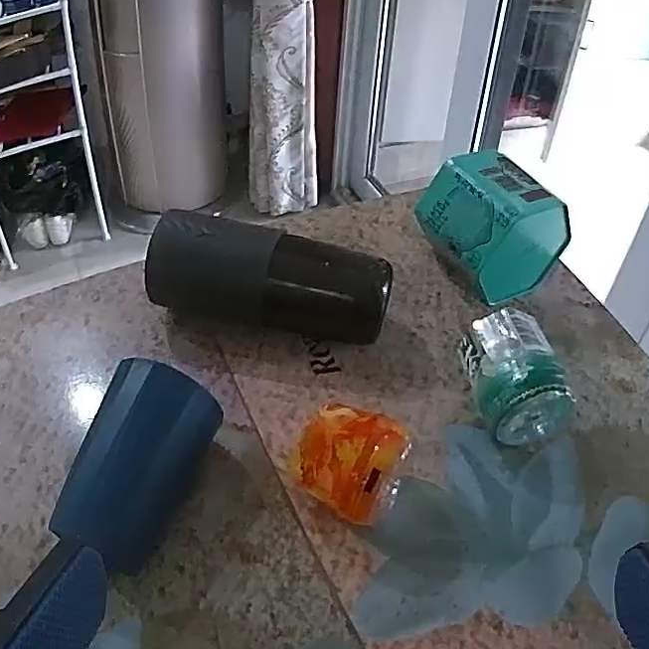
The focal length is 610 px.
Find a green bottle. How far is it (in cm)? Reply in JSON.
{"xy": [512, 372], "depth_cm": 38.5}
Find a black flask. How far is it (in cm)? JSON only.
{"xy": [268, 287], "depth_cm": 41.3}
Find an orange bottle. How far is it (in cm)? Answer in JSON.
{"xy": [353, 461], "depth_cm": 33.0}
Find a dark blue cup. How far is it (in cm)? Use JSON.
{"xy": [139, 471], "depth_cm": 32.0}
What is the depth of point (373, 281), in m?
0.422
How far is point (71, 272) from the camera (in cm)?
151.6
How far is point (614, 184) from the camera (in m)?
2.089
